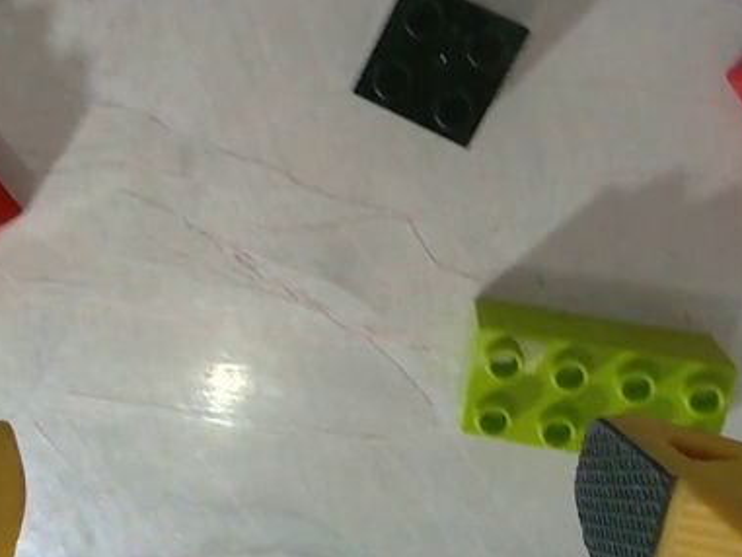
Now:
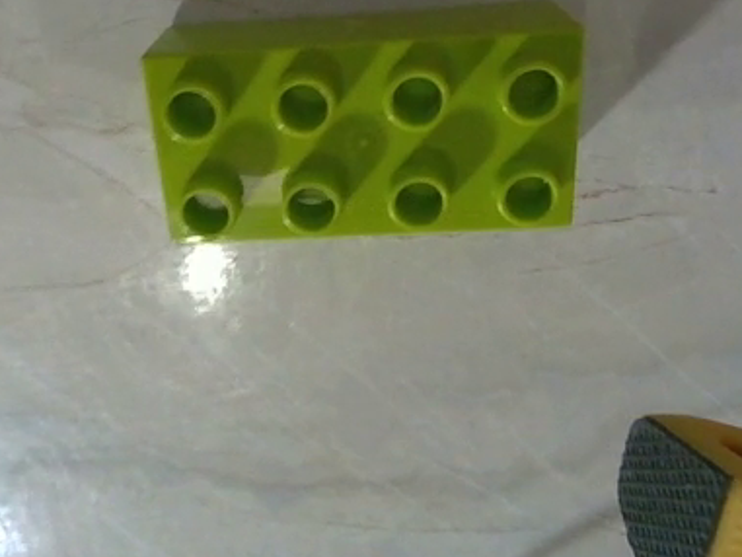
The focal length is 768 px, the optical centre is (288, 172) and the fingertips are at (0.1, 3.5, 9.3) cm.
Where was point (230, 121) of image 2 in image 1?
[525, 374]
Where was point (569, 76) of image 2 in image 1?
[725, 394]
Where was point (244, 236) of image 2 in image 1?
[508, 438]
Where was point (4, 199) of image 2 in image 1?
[333, 371]
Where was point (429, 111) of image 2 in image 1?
[641, 395]
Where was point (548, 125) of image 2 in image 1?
[707, 418]
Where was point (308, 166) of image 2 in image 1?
[560, 407]
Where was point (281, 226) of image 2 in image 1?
[536, 438]
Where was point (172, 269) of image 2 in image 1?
[426, 440]
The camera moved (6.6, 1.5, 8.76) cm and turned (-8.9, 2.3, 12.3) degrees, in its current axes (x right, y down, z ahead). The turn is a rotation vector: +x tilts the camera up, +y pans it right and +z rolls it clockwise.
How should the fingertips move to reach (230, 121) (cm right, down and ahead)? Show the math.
In image 1: (525, 374)
Lens distortion: small
Without the rotation = (525, 374) rotated by (8.9, -2.3, -12.3) degrees = (510, 200)
Parallax in x = 510 - 230 = 280 px
Pixels from centre = 510 - 288 = 222 px
Depth = (focal length × move right - pixels from centre × move ahead) / parallax = (768 × 6.6 - 222 × 8.76) / 280 = (5068.8 - 1944.72) / 280 = 3124.08 / 280 = 11.2 cm
Right of the camera = (x - centre x) × depth / focal length = (230 - 288) × 11.2 / 768 = -0.8 cm
Down from the camera = (y - centre y) × depth / focal length = (121 - 172) × 11.2 / 768 = -0.7 cm
From the fingertips = (right, down, depth) - fingertips = (-0.8, -0.7, 11.2) - (0.1, 3.5, 9.3) = (-0.9, -4.2, 1.9) cm
Between the fingers? no
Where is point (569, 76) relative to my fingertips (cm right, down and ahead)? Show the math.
In image 1: (725, 394)
Lens distortion: small
Without the rotation = (725, 394) rotated by (8.9, -2.3, -12.3) degrees = (699, 177)
Parallax in x = 699 - 569 = 130 px
Pixels from centre = 699 - 288 = 411 px
Depth = (focal length × move right - pixels from centre × move ahead) / parallax = (768 × 6.6 - 411 × 8.76) / 130 = (5068.8 - 3600.36) / 130 = 1468.44 / 130 = 11.3 cm
Right of the camera = (x - centre x) × depth / focal length = (569 - 288) × 11.3 / 768 = 4.1 cm
Down from the camera = (y - centre y) × depth / focal length = (76 - 172) × 11.3 / 768 = -1.4 cm
From the fingertips = (right, down, depth) - fingertips = (4.1, -1.4, 11.3) - (0.1, 3.5, 9.3) = (4.0, -4.9, 2.0) cm
Between the fingers? no
